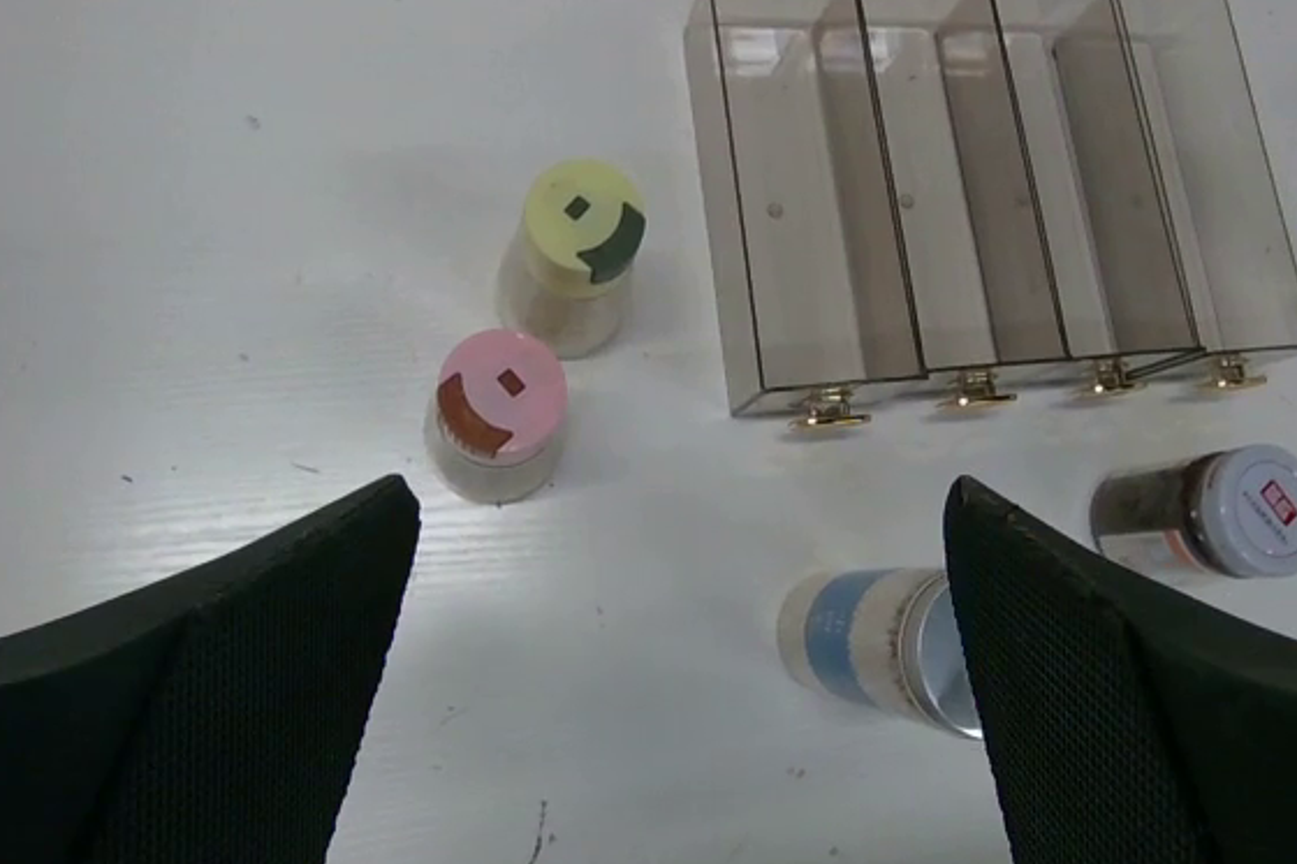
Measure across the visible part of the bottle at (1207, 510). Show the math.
Physical size ≈ 5.7 cm
Endpoints: (1204, 456), (1212, 576)
Apparent size = √((1212 − 1204)² + (576 − 456)²) = 120 px
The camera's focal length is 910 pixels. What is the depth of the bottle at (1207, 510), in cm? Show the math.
Distance = focal length × physical size / apparent size = 910 × 5.7 / 120 = 43.2 cm
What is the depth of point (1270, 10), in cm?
62.0
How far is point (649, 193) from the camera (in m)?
0.474
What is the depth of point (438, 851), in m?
0.384
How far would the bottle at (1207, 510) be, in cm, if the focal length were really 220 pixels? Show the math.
Distance = focal length × physical size / apparent size = 220 × 5.7 / 120 = 10.4 cm
